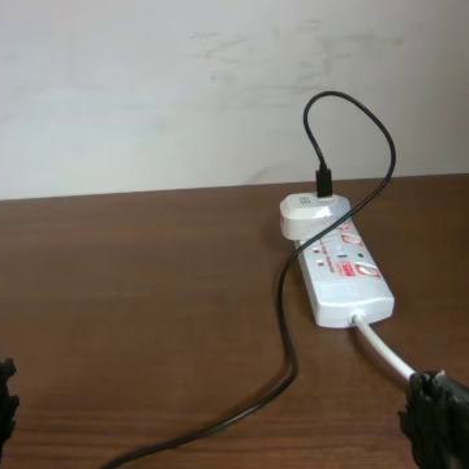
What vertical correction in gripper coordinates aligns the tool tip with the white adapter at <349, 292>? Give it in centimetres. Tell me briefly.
It's 11.8 cm down in the gripper's frame.
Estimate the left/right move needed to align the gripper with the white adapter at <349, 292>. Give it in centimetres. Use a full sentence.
Laterally, the white adapter at <349, 292> lies away from the gripper tips by 11.1 cm to the right.
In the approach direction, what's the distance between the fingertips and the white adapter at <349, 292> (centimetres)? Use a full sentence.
For the fingertips to be even with the white adapter at <349, 292>, the arm must advance 22.8 cm.
